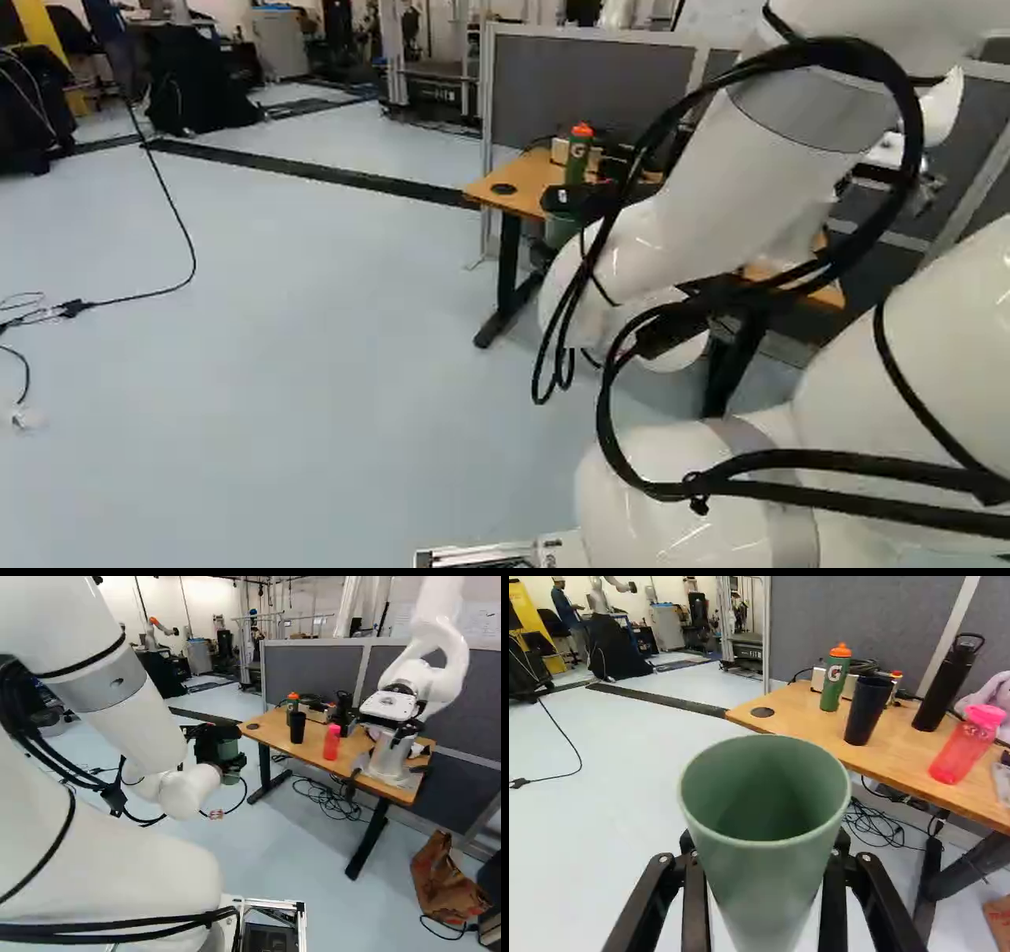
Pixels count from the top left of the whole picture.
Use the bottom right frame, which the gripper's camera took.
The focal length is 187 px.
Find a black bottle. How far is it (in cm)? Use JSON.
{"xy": [947, 681], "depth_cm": 50.7}
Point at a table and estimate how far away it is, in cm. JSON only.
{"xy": [802, 720], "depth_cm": 65.9}
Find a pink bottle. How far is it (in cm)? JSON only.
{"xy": [967, 743], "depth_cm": 36.6}
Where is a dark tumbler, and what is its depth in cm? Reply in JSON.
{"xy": [868, 709], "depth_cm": 46.4}
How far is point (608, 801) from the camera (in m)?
1.23
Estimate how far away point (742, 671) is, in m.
3.79
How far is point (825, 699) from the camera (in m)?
0.69
